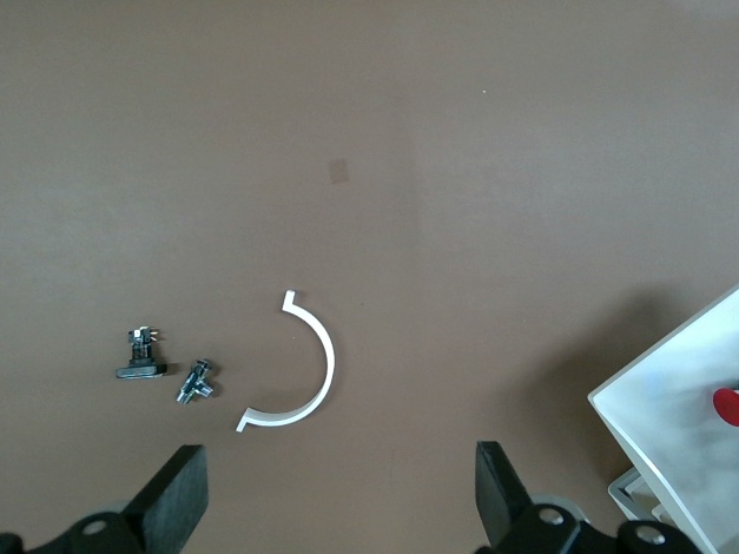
Of pixel <66, 348> and pixel <202, 483>, which is a longer way from the camera?

pixel <66, 348>

what depth is pixel <253, 109> at

580mm

I want to know how far pixel <187, 209> is from the camera.

586mm

